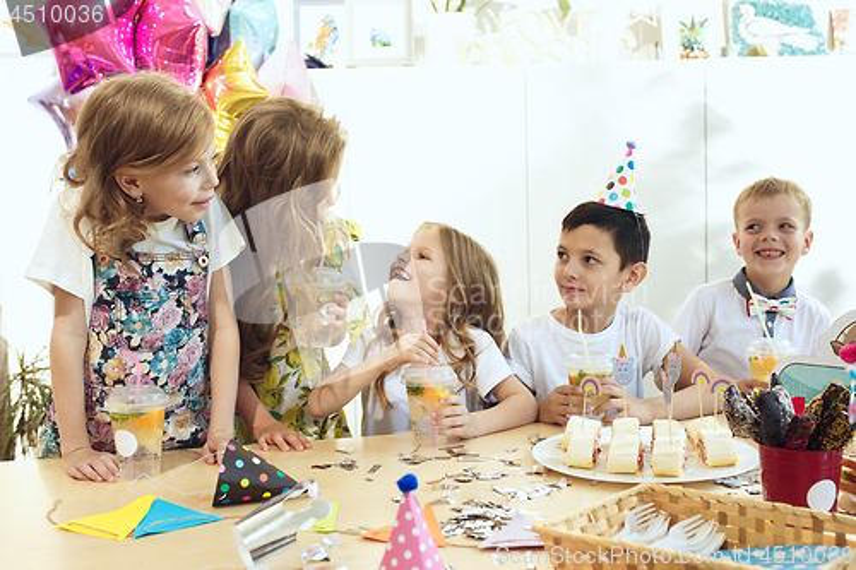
Which one is farther, camera-wise: the star shaped foil balloon at (231,89) or the drinking straw at (136,389)?
The star shaped foil balloon
Judging true size rather than image size, which is larger, the white plate of cakes or the plastic cup with drink at (137,428)?
The white plate of cakes
Measure longest side of the drinking straw at (136,389). A rough figure will do.
0.2 m
Please report the distance between the lens and the plastic cup with drink at (137,428). A rough figure will do.
1.6 m
